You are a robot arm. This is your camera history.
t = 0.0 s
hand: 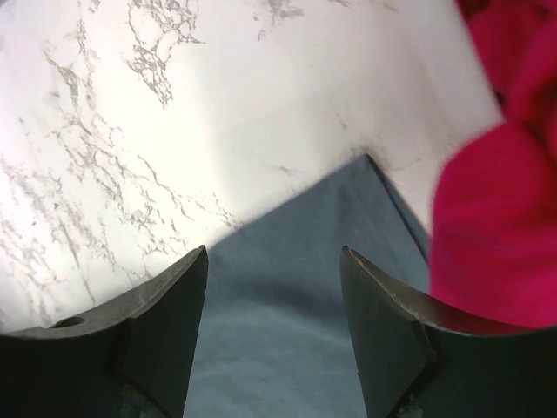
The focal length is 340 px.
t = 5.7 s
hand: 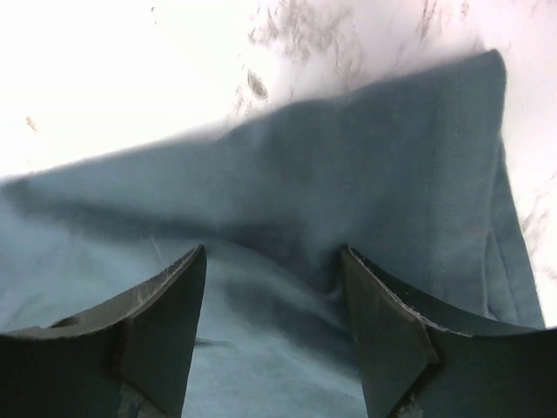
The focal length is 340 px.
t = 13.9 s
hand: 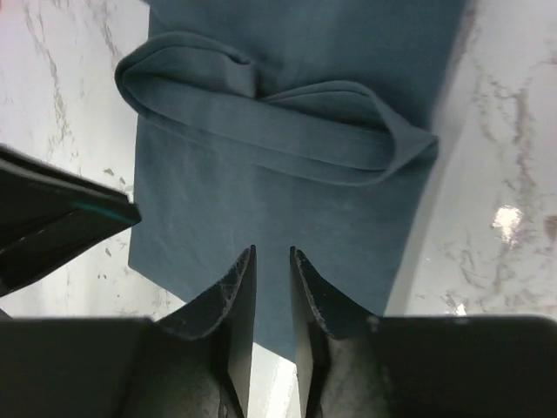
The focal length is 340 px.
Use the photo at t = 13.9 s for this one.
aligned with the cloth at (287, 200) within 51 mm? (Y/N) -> Y.
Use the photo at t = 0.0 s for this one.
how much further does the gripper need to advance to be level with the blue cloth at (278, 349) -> Around 8 mm to go.
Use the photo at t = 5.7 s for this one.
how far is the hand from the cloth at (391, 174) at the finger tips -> 61 mm away.
